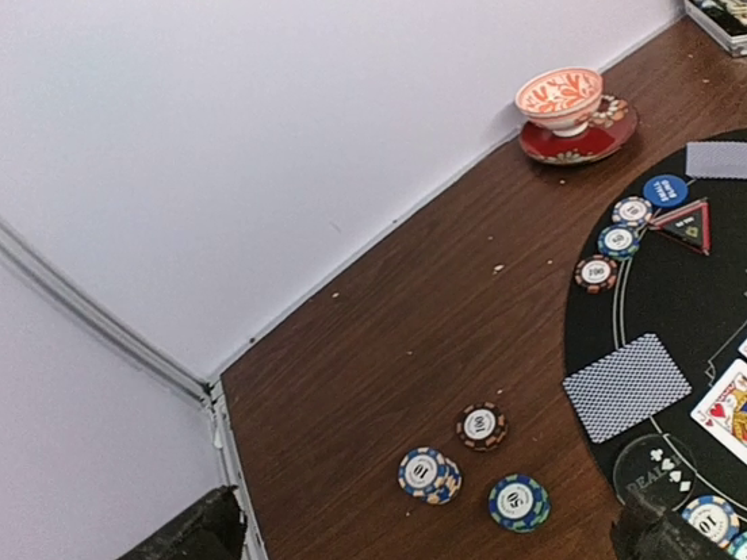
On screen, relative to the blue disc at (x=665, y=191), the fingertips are lower.
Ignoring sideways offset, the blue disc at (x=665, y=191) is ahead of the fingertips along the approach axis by 36.3 cm.
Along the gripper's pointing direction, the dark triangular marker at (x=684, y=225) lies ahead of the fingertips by 31.4 cm.
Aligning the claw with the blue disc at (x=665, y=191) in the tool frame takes 24.6 cm right and 0.4 cm up.
